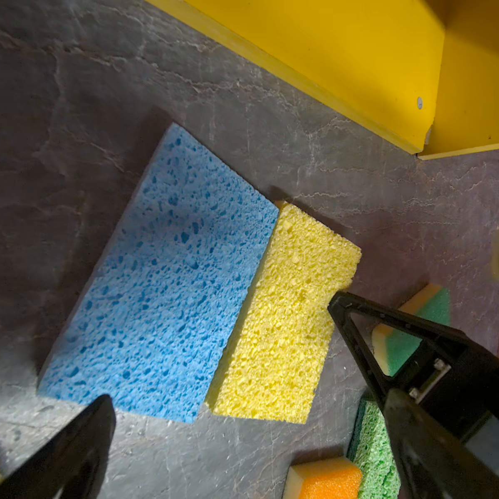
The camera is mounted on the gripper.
Which is nearer the gripper: the orange sponge located at column 329, row 479, or the blue sponge located at column 141, row 344?
Answer: blue sponge
Would a 1.1 inches advance of the TCP along its approach vector fall short of the yellow sponge located at column 265, row 380? True or false?
Answer: true
is it lined up with the yellow sponge located at column 265, row 380 within 0.9 inches or not
True or false?
Answer: false
